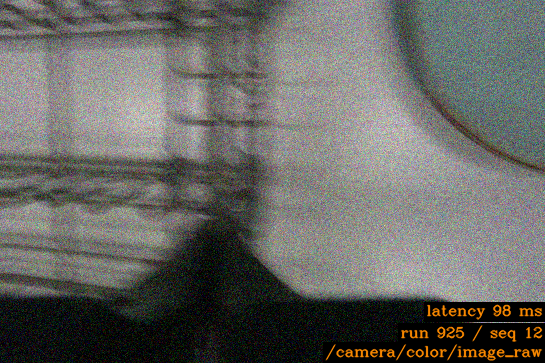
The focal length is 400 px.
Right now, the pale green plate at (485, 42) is 19 centimeters from the gripper tips.
